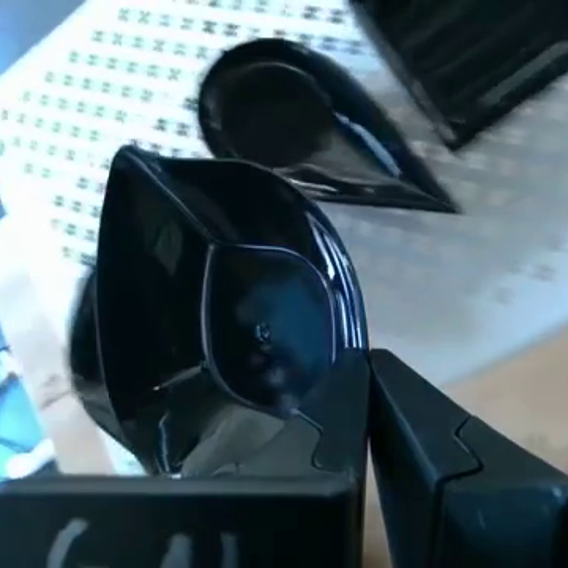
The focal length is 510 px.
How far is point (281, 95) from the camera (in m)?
0.19
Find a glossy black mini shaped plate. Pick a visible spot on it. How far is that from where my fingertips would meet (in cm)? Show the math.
Where the fingertips would meet: pixel (374, 377), depth ≈ 11.0 cm
Glossy black mini shaped plate: pixel (289, 117), depth ≈ 18.6 cm
Ahead = object depth - fingertip depth = 18.6 - 11.0 = 7.6 cm
Right of the fingertips ≈ -2.4 cm
Down from the fingertips ≈ -8.1 cm
Distance = √(ahead² + right² + down²) = √(7.6² + (-2.4)² + (-8.1)²) = 11.4 cm
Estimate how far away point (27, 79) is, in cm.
24.6
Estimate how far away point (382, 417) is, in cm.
8.5
